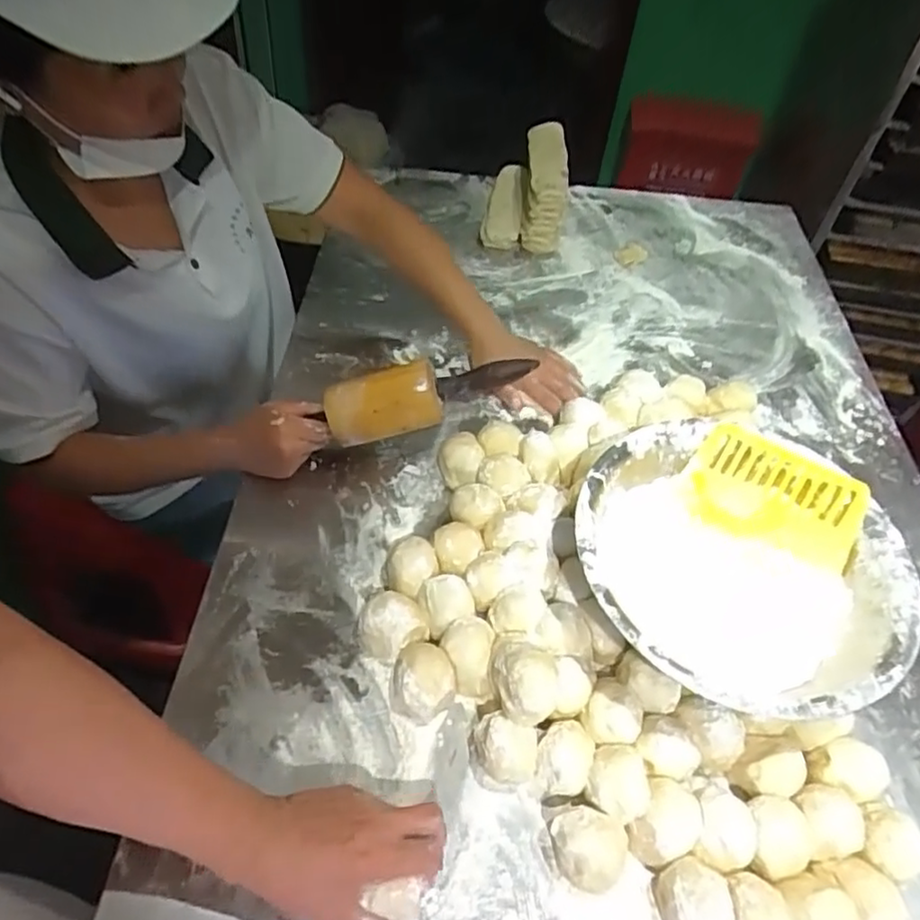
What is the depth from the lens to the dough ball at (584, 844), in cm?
51.7
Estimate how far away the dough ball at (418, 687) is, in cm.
59.1
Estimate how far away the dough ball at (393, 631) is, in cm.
61.8
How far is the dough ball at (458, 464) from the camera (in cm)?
75.4
